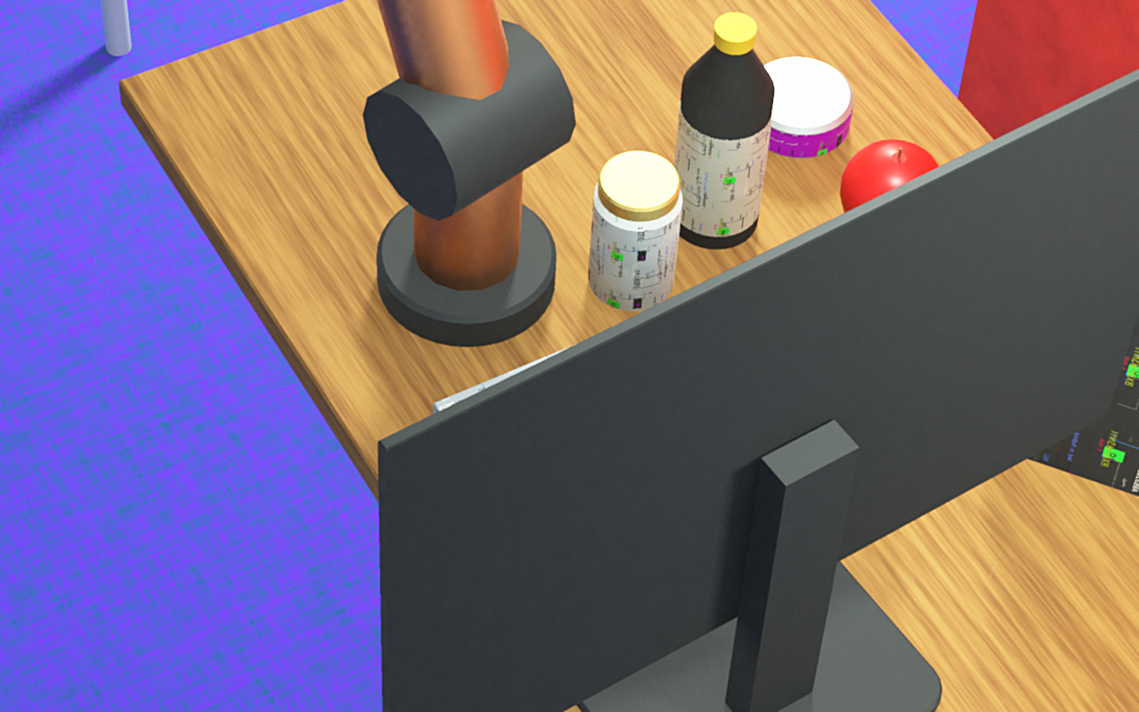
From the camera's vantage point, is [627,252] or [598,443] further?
[627,252]

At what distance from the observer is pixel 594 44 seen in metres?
2.364

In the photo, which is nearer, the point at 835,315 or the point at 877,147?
the point at 835,315

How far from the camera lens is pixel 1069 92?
278.2 cm

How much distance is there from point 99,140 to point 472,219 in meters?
1.167

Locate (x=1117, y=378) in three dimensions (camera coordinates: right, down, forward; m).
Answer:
(0.370, 0.015, 1.969)

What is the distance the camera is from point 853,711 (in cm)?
195.6

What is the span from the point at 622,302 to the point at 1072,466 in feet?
1.156

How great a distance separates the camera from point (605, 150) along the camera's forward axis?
2289 millimetres

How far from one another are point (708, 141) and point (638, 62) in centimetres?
23.2

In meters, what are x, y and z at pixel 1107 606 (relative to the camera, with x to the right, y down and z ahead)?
(0.375, 0.175, 2.031)

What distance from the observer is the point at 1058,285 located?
1.822 metres

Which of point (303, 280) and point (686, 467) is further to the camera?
point (303, 280)

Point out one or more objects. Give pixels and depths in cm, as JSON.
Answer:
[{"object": "can", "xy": [808, 108], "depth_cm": 227.9}, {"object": "jar", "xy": [634, 230], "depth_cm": 210.9}]

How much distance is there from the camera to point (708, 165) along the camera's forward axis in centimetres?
215.9

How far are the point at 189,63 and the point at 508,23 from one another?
1.239ft

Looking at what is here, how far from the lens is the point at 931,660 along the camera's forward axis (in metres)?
1.996

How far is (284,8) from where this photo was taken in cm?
329.9
